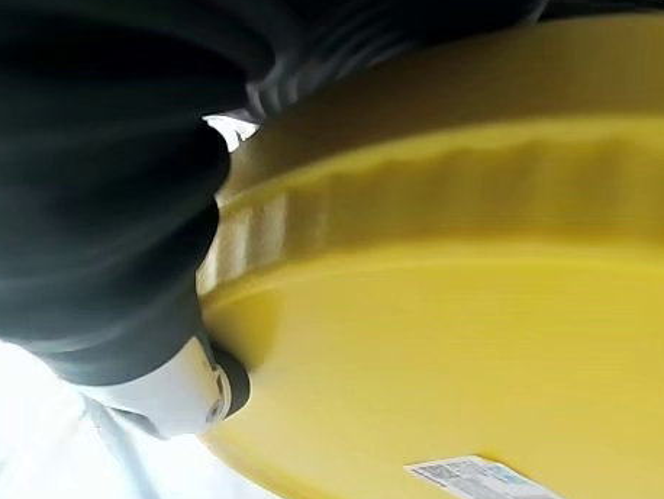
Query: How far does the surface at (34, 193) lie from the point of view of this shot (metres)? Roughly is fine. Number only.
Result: 0.05
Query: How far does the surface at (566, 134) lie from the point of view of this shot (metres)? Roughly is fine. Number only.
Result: 0.06
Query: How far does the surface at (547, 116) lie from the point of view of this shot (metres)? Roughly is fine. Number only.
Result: 0.06
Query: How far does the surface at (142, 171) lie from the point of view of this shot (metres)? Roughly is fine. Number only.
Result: 0.06
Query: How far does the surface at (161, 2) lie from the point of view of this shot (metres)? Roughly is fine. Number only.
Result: 0.05
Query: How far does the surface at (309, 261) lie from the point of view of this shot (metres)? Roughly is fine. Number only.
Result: 0.07
